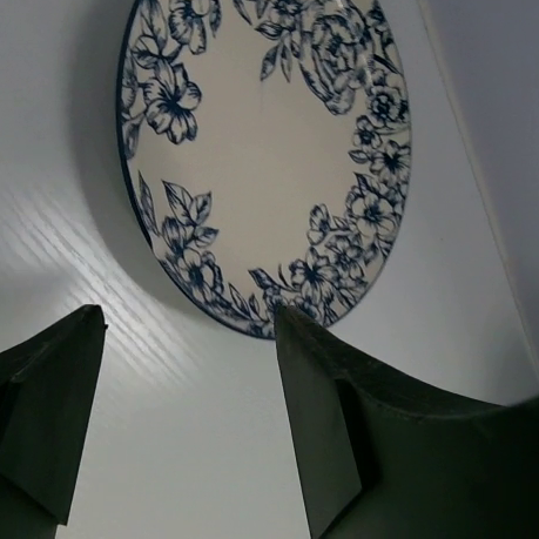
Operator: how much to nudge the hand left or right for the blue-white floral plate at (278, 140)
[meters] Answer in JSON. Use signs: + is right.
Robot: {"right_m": 0.047}
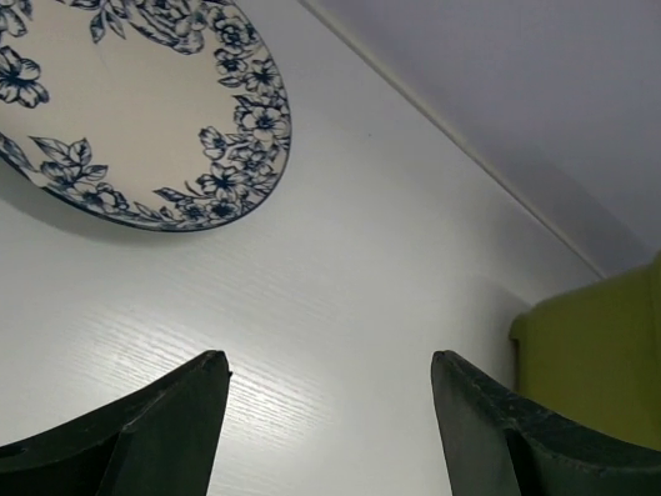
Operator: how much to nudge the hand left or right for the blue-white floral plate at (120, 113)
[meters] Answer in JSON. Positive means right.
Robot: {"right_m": -0.136}
